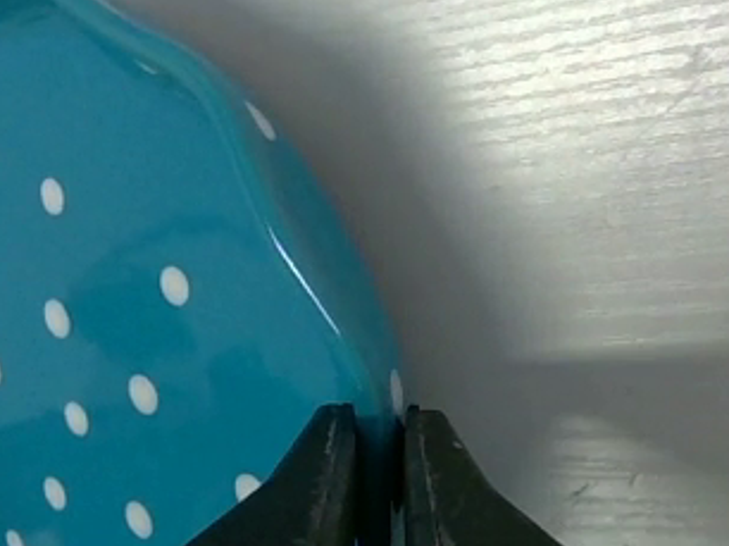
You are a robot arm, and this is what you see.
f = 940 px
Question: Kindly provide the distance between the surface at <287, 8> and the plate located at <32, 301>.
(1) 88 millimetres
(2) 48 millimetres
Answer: (1) 88 millimetres

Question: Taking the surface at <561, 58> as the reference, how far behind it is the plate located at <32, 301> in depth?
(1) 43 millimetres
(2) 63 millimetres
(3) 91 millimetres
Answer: (2) 63 millimetres

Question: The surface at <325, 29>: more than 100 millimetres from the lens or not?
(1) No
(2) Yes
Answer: (2) Yes

